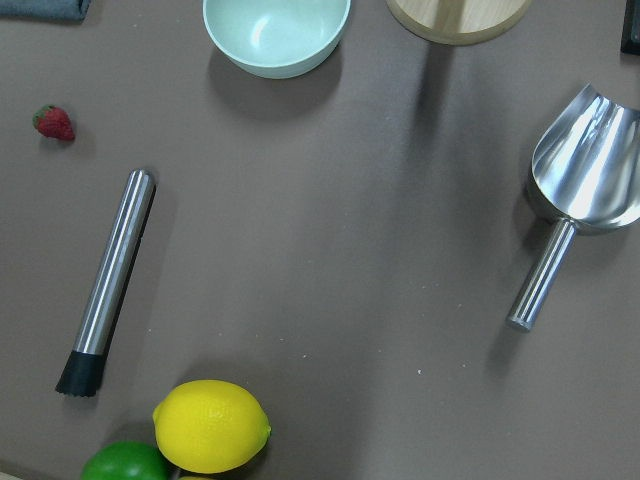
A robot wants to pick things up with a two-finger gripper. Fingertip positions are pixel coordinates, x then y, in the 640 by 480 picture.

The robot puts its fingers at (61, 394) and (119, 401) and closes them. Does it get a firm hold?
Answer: No

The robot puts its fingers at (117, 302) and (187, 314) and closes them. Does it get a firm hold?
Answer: No

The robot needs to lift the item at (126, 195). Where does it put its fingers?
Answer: [[94, 273], [138, 283]]

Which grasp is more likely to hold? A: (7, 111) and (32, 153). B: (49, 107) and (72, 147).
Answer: B

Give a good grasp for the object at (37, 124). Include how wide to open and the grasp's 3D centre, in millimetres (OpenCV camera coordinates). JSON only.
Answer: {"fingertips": [[47, 144], [69, 108]], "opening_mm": 43, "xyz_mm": [-263, -112, 462]}

